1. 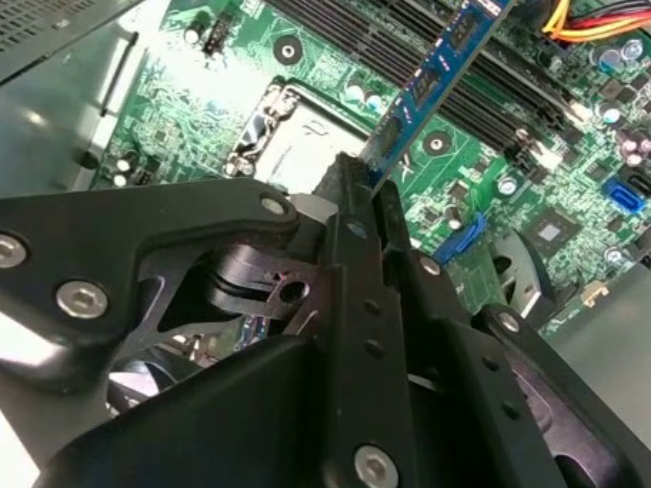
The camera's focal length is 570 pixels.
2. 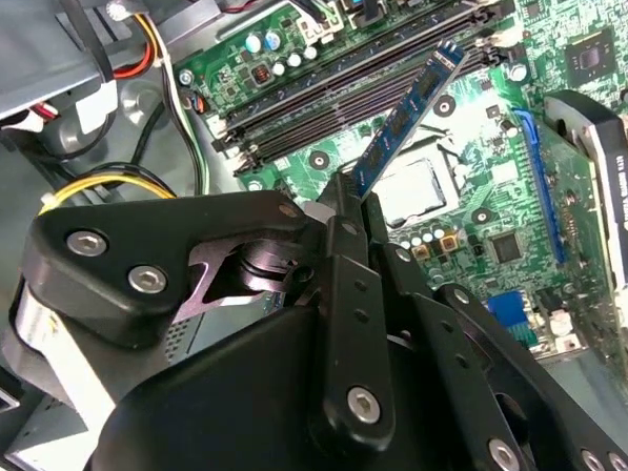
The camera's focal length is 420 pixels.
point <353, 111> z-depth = 221 millimetres
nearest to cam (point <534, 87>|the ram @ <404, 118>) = the ram @ <404, 118>
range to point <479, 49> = 198 millimetres
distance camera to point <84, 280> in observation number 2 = 68 millimetres
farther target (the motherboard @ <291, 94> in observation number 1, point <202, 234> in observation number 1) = the motherboard @ <291, 94> in observation number 1
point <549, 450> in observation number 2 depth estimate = 85 millimetres
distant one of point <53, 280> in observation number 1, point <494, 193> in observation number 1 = point <494, 193> in observation number 1
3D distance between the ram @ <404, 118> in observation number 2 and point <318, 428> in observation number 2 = 117 millimetres
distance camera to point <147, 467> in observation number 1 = 61 millimetres
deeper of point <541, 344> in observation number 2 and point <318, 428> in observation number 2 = point <541, 344> in observation number 2
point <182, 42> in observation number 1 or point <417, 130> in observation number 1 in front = point <417, 130> in observation number 1
